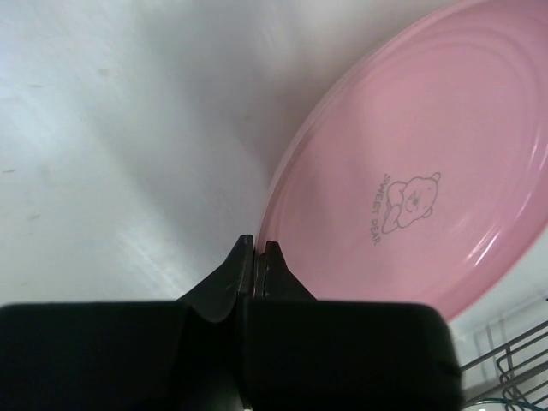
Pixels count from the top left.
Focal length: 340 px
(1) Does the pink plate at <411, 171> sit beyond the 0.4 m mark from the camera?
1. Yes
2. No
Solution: 2.
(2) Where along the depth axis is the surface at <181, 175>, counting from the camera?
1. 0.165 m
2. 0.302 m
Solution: 1.
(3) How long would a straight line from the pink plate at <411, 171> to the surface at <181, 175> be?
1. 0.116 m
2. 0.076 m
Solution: 1.
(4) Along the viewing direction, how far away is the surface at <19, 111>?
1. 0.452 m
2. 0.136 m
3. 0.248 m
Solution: 2.
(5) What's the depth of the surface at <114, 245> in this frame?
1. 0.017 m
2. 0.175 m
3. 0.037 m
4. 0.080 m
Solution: 2.
